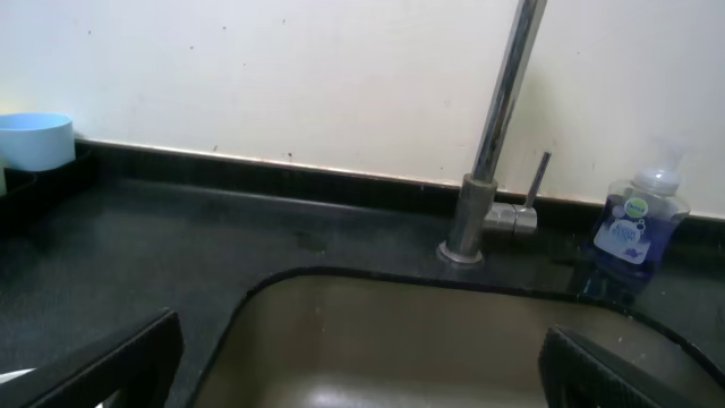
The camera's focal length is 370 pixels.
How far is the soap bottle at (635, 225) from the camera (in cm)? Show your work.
True size ≈ 15.2 cm
Endpoints: (613, 270), (673, 150)
Size in pixels = √((673 - 613)² + (270 - 150)²) = 134 px
Depth = focal length × true size / size in pixels = 370 × 15.2 / 134 = 42.0 cm
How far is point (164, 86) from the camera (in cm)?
46.7
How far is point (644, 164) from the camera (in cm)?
49.3
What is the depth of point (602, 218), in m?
0.47
